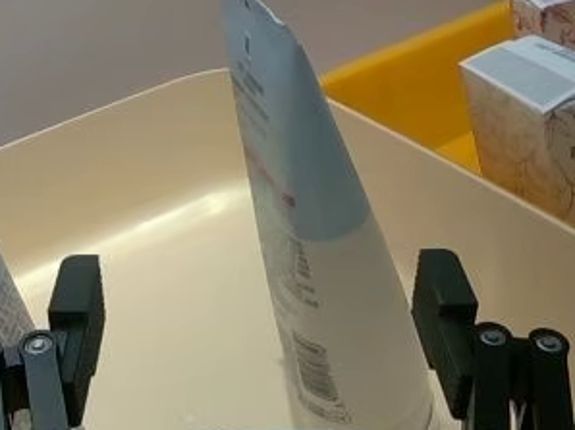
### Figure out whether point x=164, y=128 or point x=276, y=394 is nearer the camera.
Point x=276, y=394.

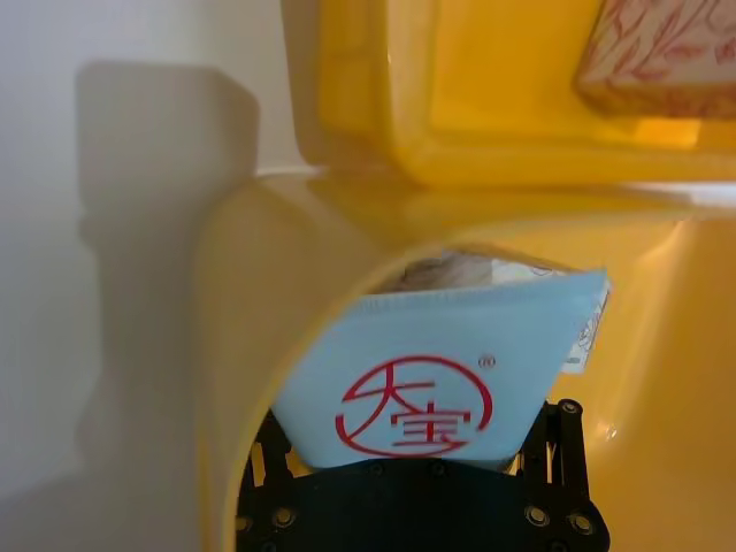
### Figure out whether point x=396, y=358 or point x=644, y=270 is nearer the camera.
Point x=396, y=358.

